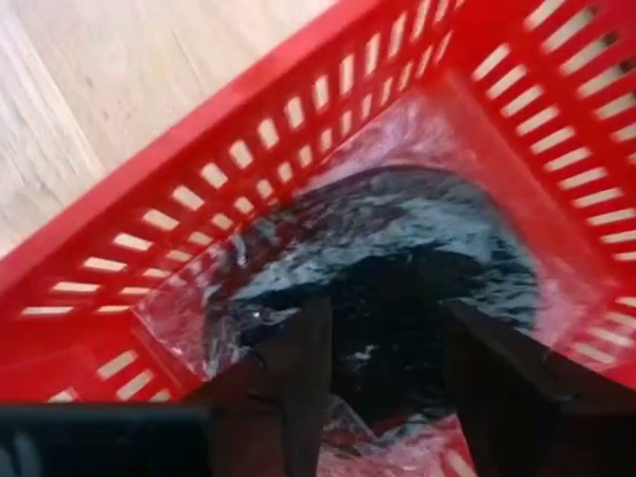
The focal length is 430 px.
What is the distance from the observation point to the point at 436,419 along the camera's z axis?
0.405 ft

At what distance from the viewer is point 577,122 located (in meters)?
0.110

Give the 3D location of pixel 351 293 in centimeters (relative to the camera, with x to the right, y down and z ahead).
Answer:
(1.0, 1.6, 12.5)

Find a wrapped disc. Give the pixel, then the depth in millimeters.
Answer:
[378, 270], 125 millimeters

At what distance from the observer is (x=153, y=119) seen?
132mm

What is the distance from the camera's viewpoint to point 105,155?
0.131 m

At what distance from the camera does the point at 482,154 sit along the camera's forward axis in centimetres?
13.3

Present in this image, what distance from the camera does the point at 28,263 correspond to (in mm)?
71

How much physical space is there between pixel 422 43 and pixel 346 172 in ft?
0.137

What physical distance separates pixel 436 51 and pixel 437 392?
0.316ft

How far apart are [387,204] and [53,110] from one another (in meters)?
0.102

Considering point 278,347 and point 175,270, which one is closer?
point 278,347

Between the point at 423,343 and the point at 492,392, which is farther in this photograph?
the point at 423,343

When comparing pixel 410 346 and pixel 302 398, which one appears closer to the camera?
pixel 302 398

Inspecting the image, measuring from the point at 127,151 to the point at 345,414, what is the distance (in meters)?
0.099

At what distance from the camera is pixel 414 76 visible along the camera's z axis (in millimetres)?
123

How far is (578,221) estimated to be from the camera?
0.131 meters

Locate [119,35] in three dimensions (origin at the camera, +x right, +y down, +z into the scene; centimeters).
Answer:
(-5.9, -6.1, 13.3)
